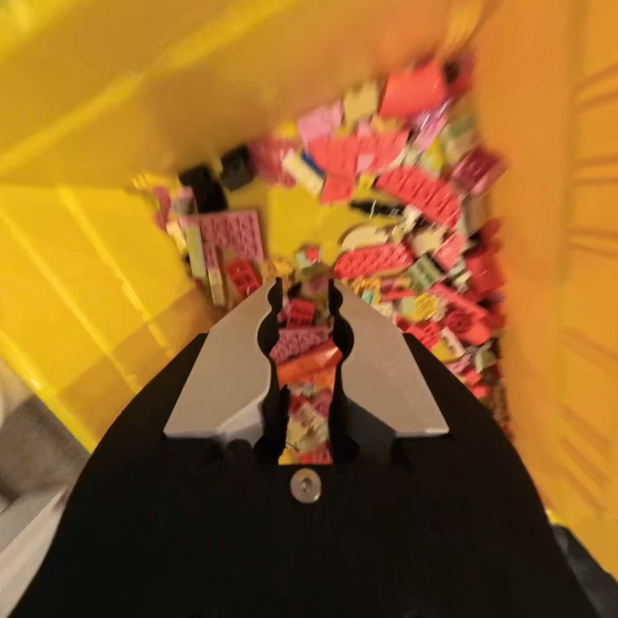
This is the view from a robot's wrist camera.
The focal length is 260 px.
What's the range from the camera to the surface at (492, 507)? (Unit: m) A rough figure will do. Approximately 0.05 m.
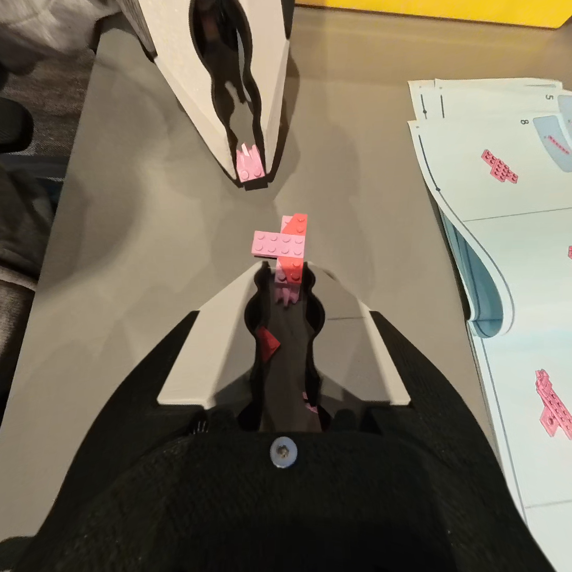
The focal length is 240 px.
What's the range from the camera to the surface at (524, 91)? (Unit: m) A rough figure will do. Approximately 0.20 m.
